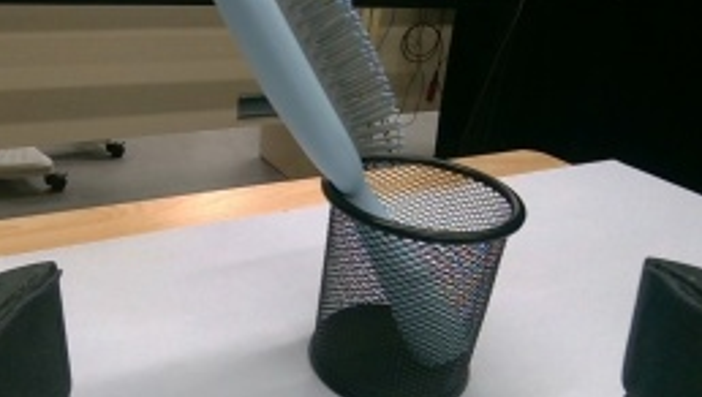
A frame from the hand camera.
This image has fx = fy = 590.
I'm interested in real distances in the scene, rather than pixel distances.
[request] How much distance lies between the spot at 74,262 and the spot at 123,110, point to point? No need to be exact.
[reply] Approximately 1.1 metres
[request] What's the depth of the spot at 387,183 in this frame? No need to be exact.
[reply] Approximately 0.3 metres
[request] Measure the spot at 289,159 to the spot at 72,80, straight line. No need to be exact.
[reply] Approximately 0.9 metres
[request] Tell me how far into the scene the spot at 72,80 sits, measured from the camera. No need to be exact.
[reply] Approximately 1.3 metres
